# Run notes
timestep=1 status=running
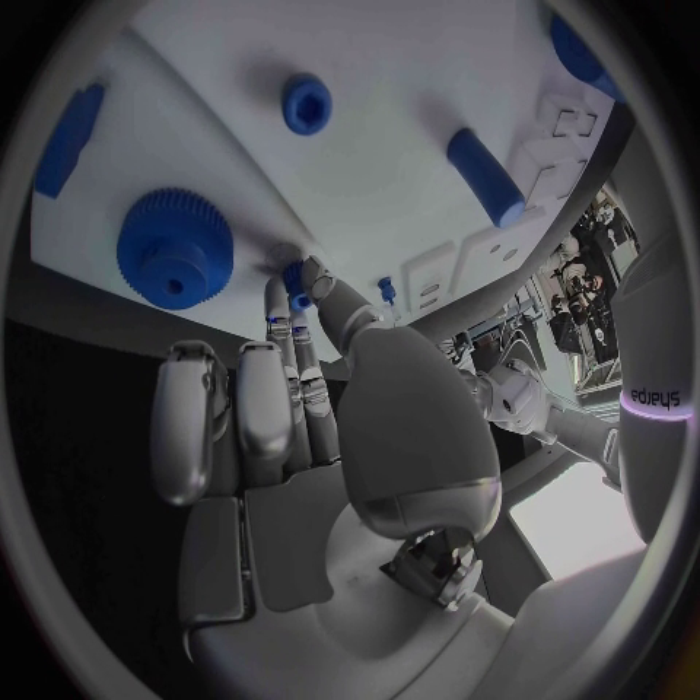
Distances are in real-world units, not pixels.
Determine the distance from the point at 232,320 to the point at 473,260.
9.4 in.

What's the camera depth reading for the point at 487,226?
5.6 in.

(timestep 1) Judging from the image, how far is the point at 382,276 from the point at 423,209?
2.7 in.

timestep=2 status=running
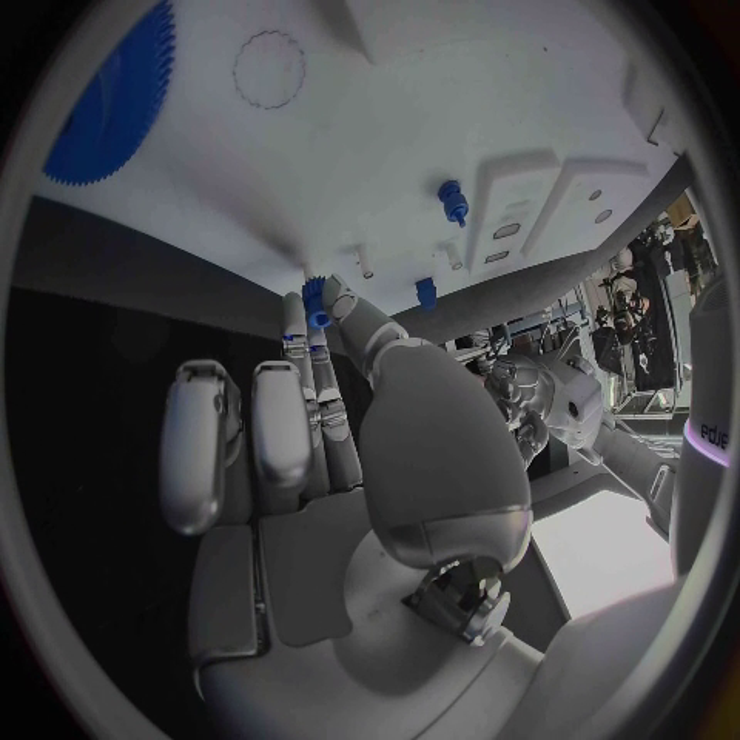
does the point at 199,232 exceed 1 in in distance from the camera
Yes.

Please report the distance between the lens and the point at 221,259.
3.9 in.

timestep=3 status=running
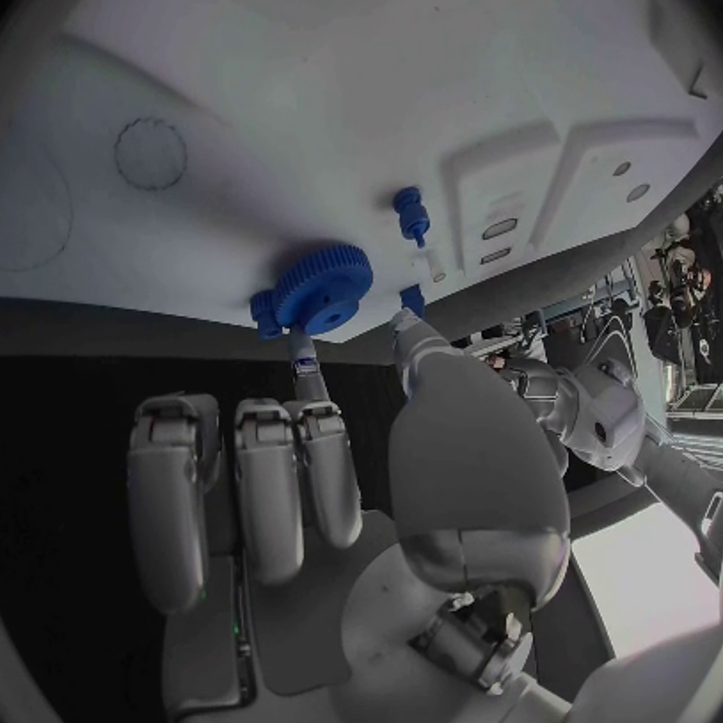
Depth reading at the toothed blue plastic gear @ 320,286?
4.9 in.

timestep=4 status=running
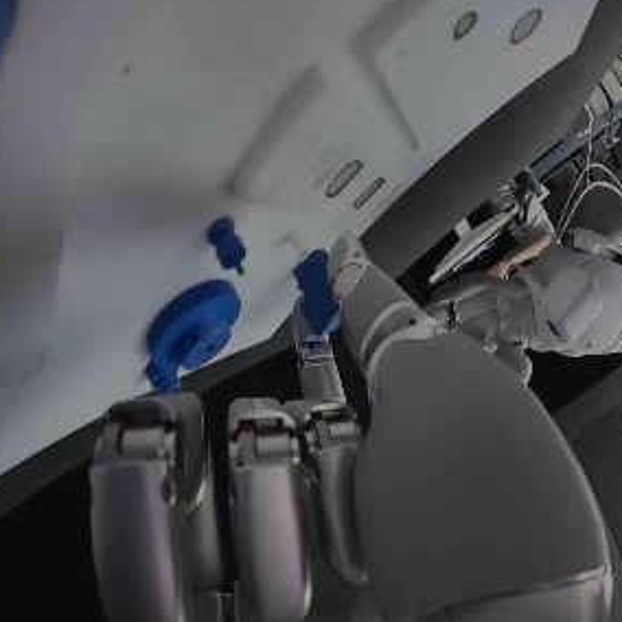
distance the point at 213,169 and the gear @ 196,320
3.0 in.

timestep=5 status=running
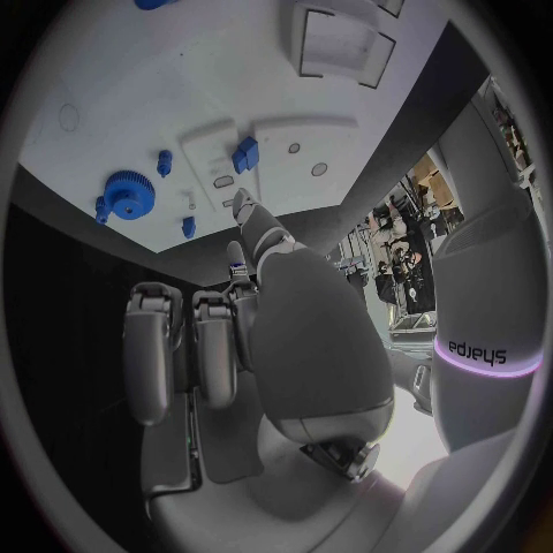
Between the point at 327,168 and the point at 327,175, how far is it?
0.5 in.

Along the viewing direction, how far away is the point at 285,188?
8.0 in.

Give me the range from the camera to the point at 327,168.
7.0 in.

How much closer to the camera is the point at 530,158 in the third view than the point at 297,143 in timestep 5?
2.5 in.

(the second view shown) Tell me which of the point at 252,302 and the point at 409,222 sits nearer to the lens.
The point at 409,222.

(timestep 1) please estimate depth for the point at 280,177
2.6 in.

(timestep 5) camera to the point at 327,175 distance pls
7.6 in.

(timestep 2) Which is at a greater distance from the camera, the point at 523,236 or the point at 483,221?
The point at 523,236.

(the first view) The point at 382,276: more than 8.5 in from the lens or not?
No.

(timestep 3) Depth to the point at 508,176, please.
3.3 in.

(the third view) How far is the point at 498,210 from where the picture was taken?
4.2 in.

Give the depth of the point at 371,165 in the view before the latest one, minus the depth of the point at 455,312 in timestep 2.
-6.6 in.

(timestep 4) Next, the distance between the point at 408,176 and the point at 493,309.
4.3 in.

